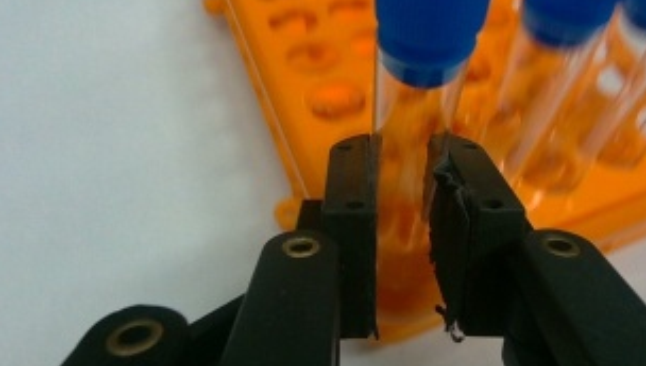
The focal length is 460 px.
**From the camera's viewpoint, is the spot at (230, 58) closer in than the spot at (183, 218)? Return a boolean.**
False

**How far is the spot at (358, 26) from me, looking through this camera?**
16.4 centimeters from the camera.

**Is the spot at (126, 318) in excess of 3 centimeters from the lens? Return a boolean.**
True

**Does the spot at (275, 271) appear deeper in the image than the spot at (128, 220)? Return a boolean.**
False

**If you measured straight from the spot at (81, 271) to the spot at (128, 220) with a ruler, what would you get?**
I get 2.3 centimeters.

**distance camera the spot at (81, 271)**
Around 16.8 centimeters.

